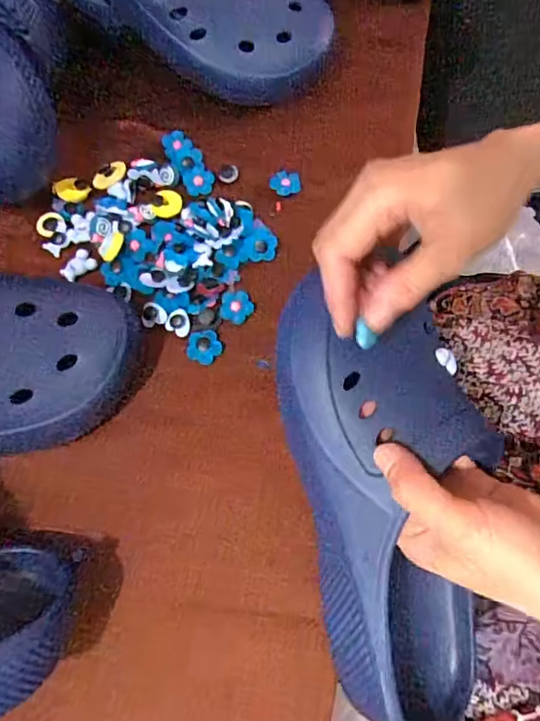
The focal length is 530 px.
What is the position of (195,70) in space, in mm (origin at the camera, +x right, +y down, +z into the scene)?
(-62, -240, 415)

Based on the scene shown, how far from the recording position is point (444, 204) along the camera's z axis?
24.5 centimetres

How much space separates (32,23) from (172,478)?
13.71 inches

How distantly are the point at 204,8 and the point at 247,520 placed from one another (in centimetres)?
37.4

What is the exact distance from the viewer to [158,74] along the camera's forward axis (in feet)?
1.386

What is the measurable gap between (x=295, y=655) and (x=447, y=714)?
92 millimetres

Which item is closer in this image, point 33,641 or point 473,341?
point 33,641

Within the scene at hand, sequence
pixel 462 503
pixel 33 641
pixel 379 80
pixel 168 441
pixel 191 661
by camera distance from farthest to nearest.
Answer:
pixel 379 80
pixel 168 441
pixel 191 661
pixel 33 641
pixel 462 503

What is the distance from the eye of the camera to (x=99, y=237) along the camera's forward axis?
419 millimetres

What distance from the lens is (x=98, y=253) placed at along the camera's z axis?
1.373 feet

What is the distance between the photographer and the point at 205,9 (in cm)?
37.5

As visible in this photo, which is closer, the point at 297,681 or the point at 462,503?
the point at 462,503

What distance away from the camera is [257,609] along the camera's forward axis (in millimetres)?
361

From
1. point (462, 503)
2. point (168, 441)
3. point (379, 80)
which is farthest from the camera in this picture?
point (379, 80)

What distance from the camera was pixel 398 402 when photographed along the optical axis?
30.1 centimetres

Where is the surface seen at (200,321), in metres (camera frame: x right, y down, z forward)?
(-0.051, -0.032, 0.400)

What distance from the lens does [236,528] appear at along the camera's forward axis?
1.238 feet

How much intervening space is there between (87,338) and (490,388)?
32.7cm

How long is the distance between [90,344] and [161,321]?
58 mm

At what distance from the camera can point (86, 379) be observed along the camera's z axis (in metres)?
0.365

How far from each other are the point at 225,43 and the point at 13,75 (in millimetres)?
156

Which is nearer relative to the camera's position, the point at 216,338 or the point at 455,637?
the point at 455,637

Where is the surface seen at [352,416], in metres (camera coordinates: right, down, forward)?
(0.046, 0.029, 0.294)
